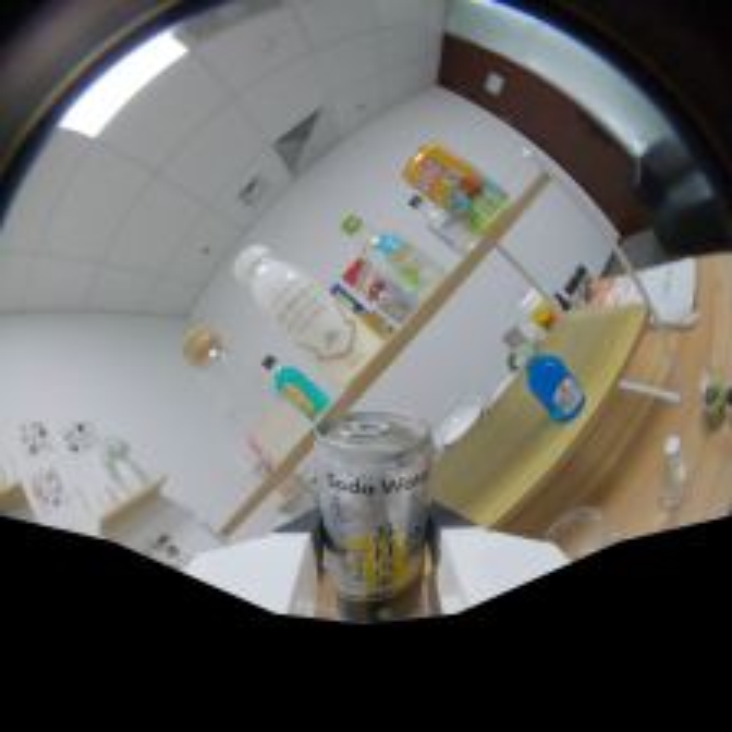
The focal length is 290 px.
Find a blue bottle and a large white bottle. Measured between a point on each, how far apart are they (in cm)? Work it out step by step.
Blue bottle: pixel (292, 383), depth ≈ 33.7 cm
Large white bottle: pixel (341, 344), depth ≈ 21.2 cm
Offset across the image ≈ 7.9 cm
Depth offset = 33.7 − 21.2 = 12.5 cm
Total distance = √(offset across the image² + depth offset²) = √(7.9² + 12.5²) = 14.8 cm
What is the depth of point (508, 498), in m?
0.209
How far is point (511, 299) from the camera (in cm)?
193.9
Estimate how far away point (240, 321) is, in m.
2.129
